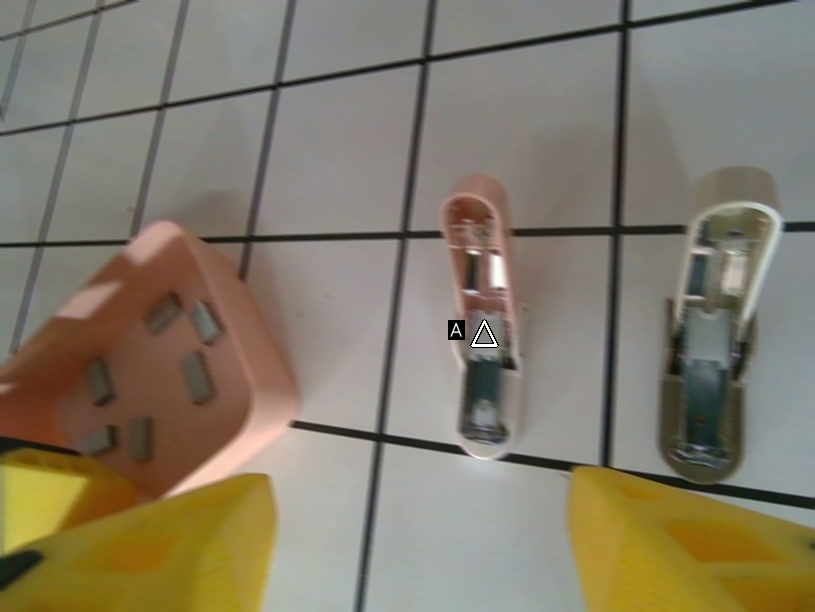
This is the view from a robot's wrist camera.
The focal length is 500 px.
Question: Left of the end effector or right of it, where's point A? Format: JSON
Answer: {"estimate": "right"}

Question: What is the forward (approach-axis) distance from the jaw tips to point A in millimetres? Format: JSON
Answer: {"estimate_mm": 112}

